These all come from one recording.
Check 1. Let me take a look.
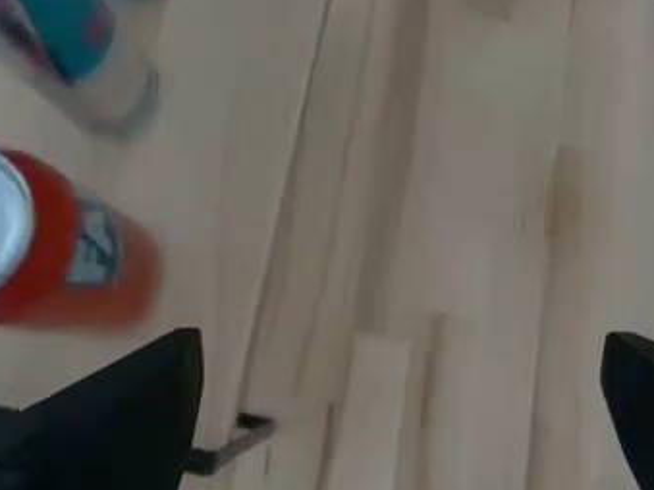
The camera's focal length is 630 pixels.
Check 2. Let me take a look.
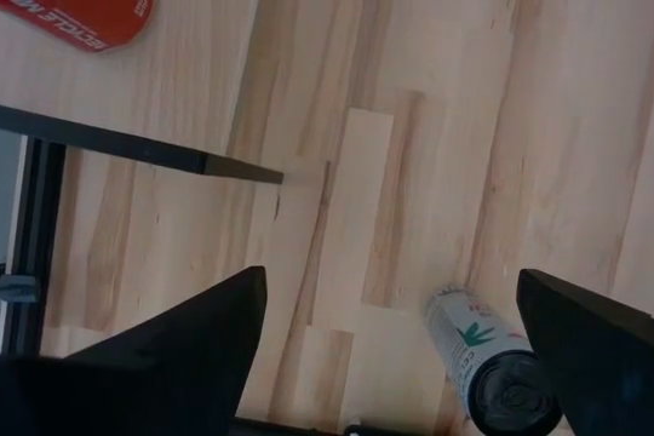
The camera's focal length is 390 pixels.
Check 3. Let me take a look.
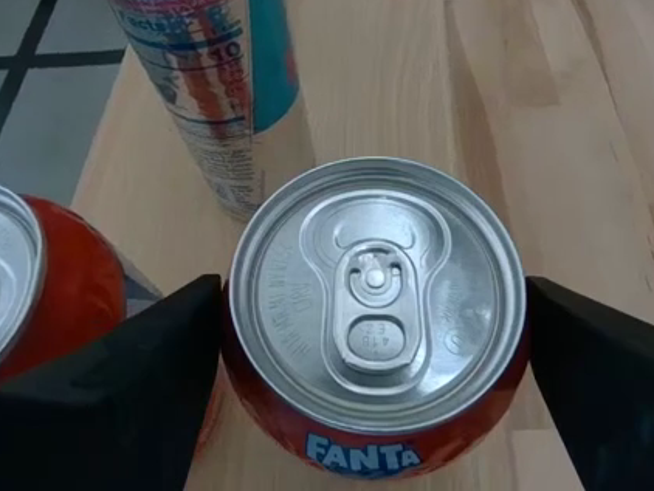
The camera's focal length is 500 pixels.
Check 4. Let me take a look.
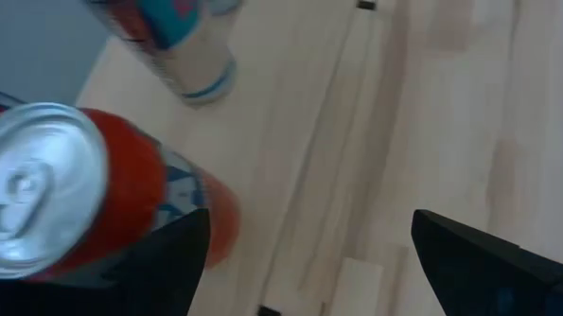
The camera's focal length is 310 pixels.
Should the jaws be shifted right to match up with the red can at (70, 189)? No.
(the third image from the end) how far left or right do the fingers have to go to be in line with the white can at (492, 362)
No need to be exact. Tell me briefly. It's 6 cm to the right.
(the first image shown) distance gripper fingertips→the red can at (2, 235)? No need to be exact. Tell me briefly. The gap is 16 cm.
